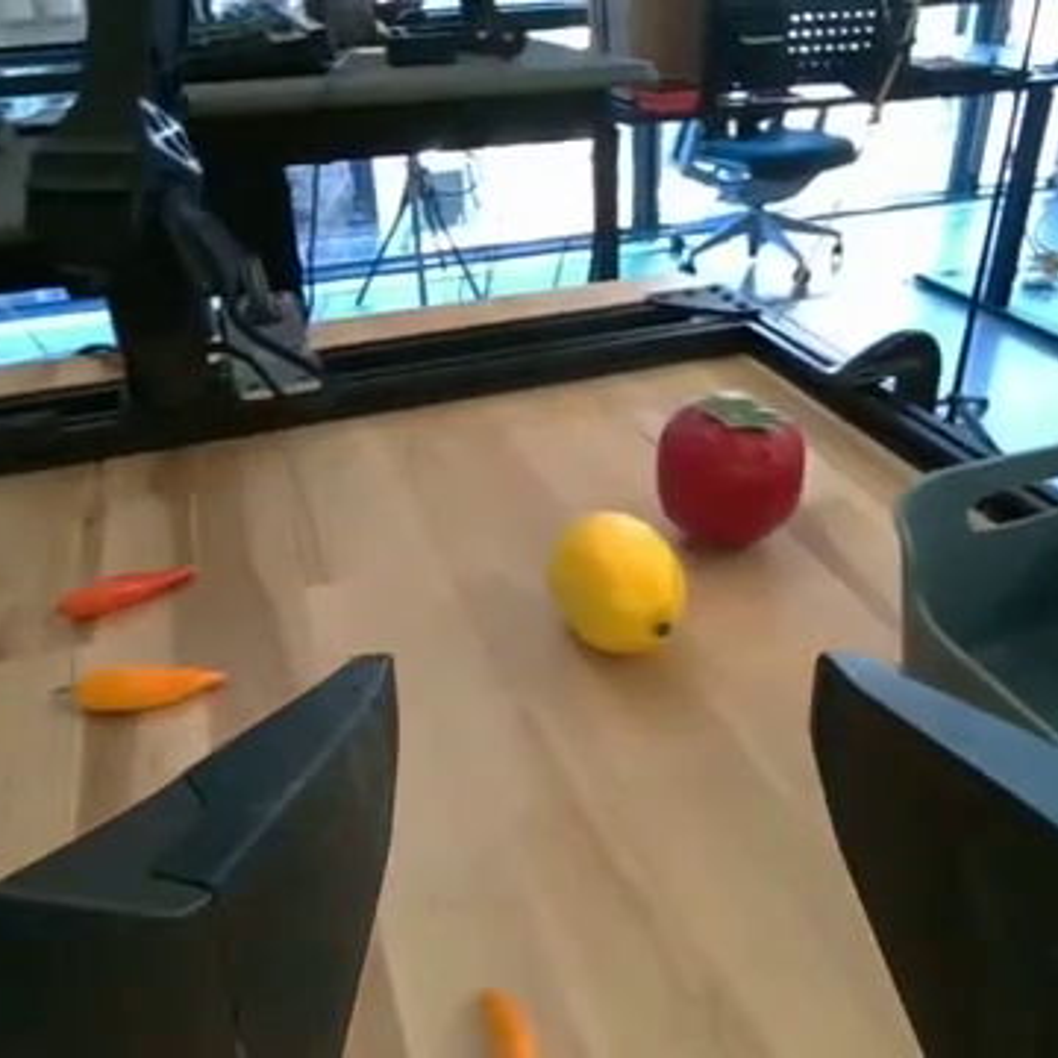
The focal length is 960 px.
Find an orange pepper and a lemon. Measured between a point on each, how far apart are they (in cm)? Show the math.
Orange pepper: pixel (127, 689), depth ≈ 35.5 cm
Lemon: pixel (618, 577), depth ≈ 35.9 cm
Difference across the image ≈ 18.8 cm
Depth difference = 35.9 − 35.5 = 0.4 cm
Straight-line distance = √(difference across the image² + depth difference²) = √(18.8² + 0.4²) = 18.8 cm
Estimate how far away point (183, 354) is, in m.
0.54
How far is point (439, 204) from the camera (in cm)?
363.3
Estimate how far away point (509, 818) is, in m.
0.31
